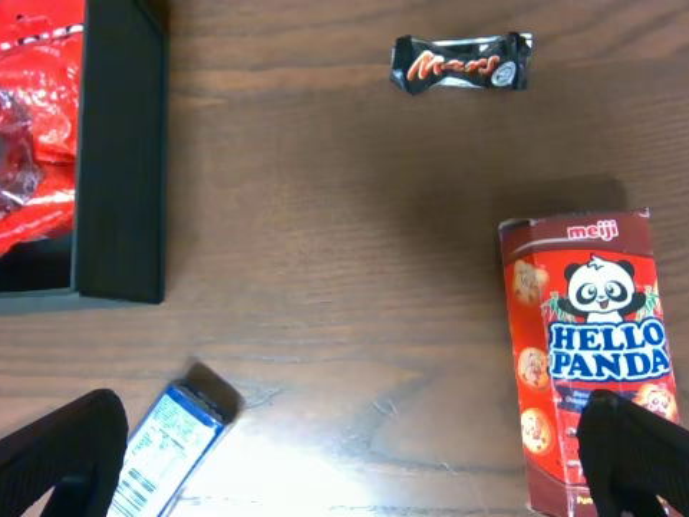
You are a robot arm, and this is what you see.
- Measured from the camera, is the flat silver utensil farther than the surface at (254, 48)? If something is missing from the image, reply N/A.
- N/A
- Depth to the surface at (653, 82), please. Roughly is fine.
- About 0.28 meters.
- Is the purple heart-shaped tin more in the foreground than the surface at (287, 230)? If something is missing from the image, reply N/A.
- N/A
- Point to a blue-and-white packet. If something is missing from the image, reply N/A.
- (168, 438)
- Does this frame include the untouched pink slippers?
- Nope.
